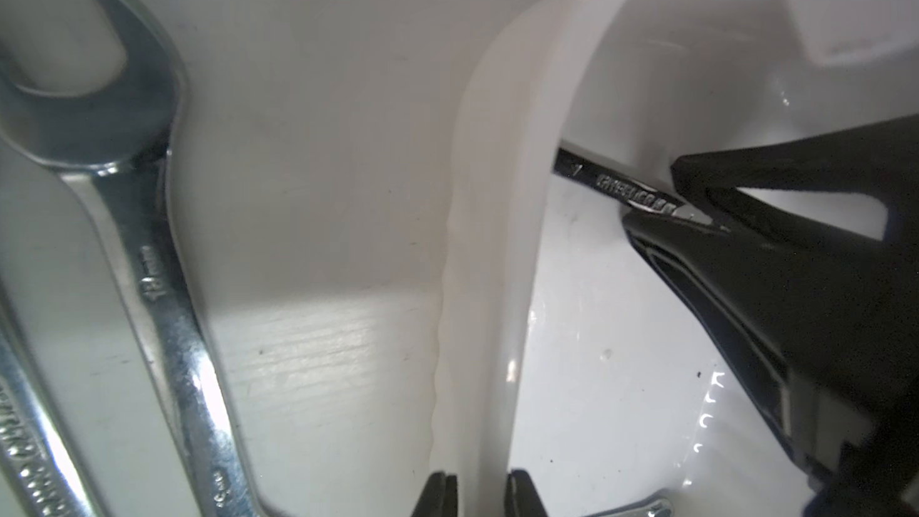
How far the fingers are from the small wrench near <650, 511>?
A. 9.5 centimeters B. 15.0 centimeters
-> B.
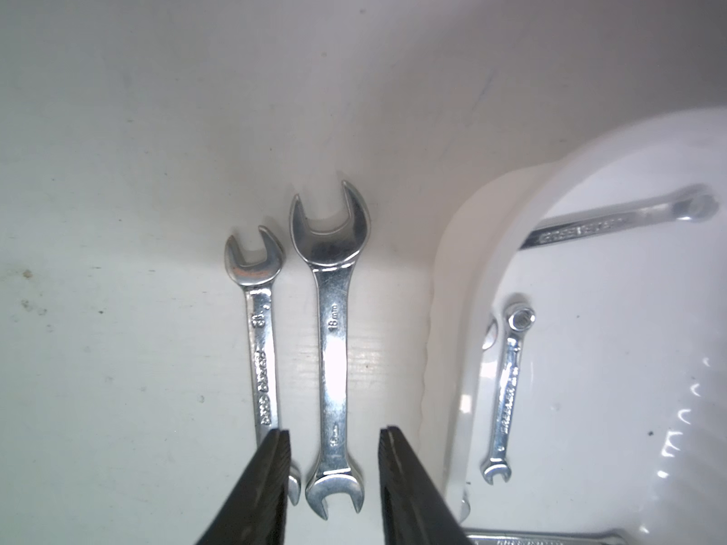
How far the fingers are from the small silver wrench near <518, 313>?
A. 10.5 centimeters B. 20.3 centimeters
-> A.
